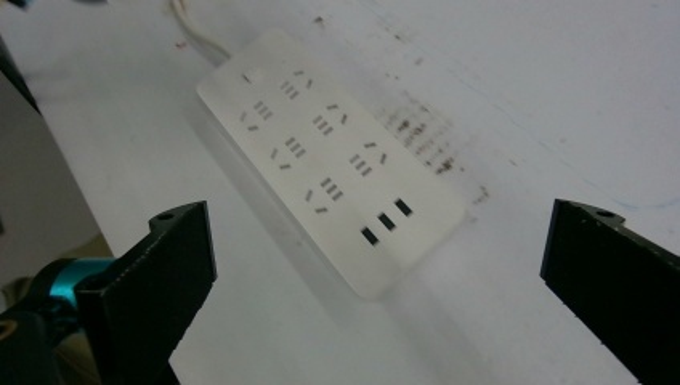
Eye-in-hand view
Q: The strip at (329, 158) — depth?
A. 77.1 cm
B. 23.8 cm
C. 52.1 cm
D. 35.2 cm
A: B. 23.8 cm
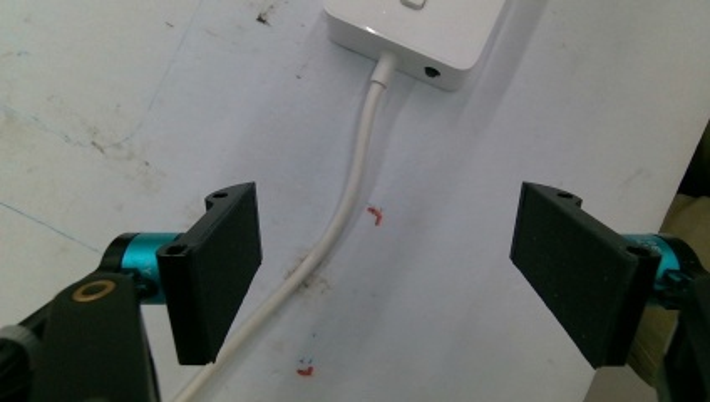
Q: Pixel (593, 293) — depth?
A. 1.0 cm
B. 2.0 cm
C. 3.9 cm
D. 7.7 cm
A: D. 7.7 cm
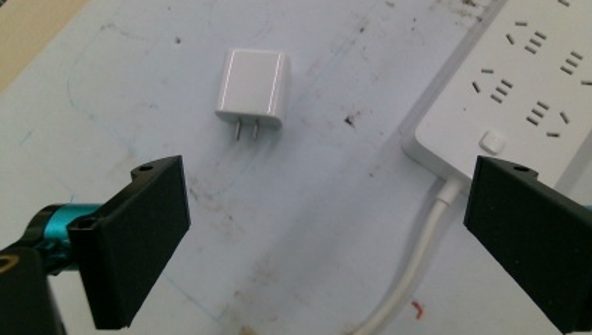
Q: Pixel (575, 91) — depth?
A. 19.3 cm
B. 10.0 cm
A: A. 19.3 cm
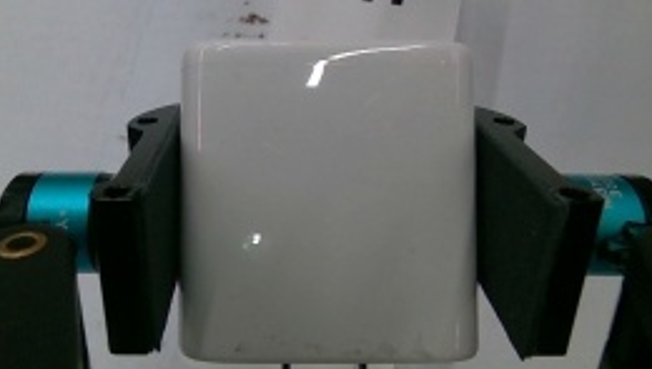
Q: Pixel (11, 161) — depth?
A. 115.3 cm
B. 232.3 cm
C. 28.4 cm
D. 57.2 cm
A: C. 28.4 cm
